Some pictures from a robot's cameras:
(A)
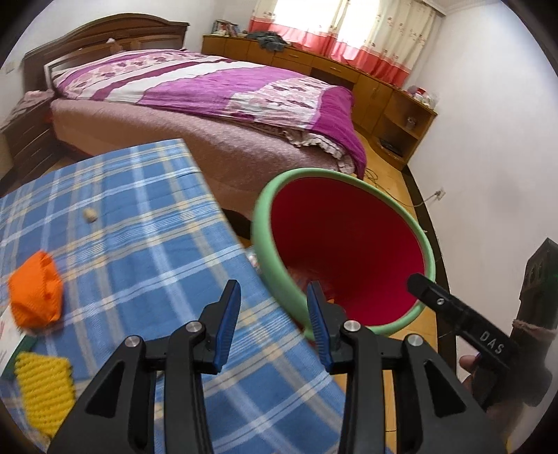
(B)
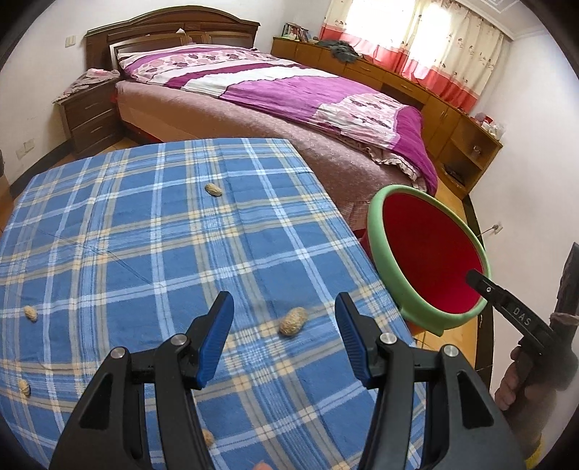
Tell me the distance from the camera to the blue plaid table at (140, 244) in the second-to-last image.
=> 19.0cm from the camera.
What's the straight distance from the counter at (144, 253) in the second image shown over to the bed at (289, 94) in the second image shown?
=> ~80.5cm
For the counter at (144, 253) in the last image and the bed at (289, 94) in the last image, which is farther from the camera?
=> The bed, I'd say.
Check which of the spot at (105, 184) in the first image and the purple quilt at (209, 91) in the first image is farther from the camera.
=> I'd go with the purple quilt at (209, 91) in the first image.
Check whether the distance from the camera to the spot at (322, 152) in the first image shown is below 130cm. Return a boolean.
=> True
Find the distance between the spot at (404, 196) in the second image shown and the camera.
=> I'd say 34.5cm.
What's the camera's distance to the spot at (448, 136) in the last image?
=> Looks like 186.8cm.
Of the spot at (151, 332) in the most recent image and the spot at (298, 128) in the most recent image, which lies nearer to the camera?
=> Looks like the spot at (151, 332) in the most recent image.
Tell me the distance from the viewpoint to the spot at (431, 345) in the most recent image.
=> I'd say 78.1cm.
